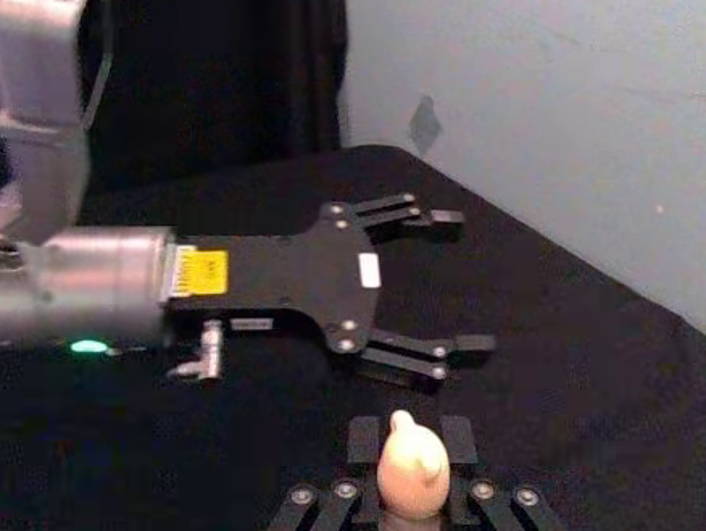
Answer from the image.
**Question:** which one closer to camera, the stirring spoon at <413, 468> or the point at <342, 70>?
**Answer:** the stirring spoon at <413, 468>

**Question:** which one closer to camera, the point at <485, 108> or the point at <292, 260>?
**Answer:** the point at <292, 260>

**Question:** which one closer to camera, the point at <547, 312> or the point at <400, 449>?
**Answer:** the point at <400, 449>

**Question:** which one closer to camera, the point at <268, 430> or the point at <598, 5>?
**Answer:** the point at <268, 430>

